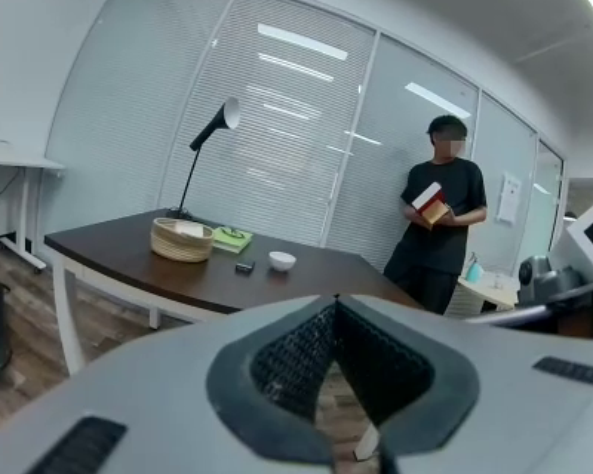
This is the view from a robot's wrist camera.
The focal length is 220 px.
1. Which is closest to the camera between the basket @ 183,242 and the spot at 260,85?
the basket @ 183,242
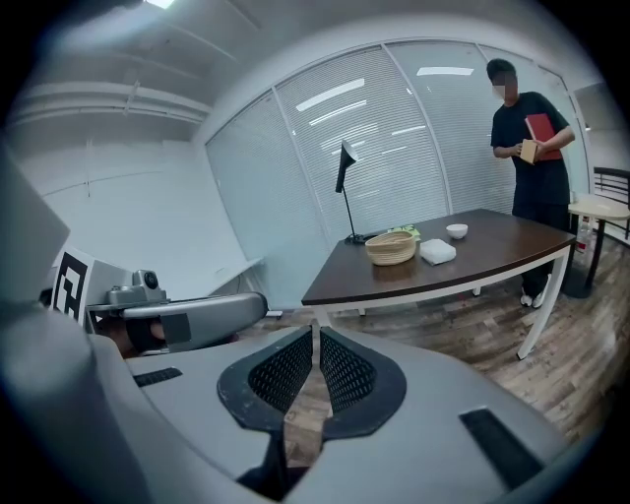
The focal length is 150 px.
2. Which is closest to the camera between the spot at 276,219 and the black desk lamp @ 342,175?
the black desk lamp @ 342,175
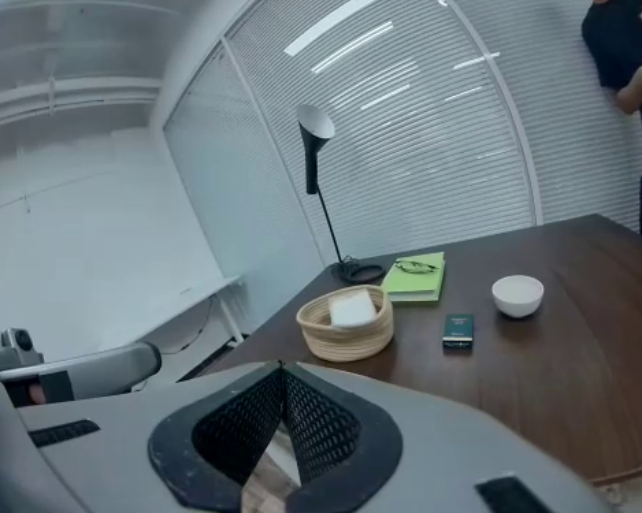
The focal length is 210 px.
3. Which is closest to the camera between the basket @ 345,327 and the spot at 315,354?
the basket @ 345,327
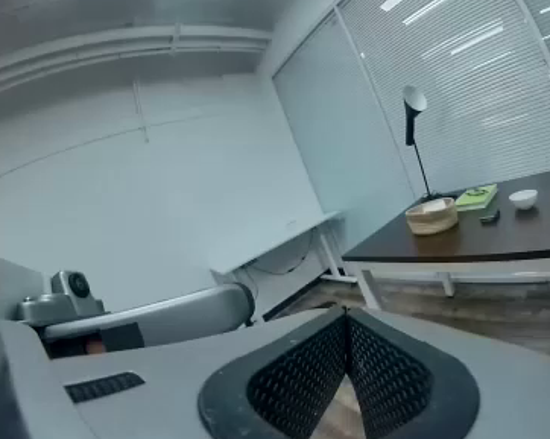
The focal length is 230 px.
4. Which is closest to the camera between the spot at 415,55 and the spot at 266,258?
the spot at 415,55
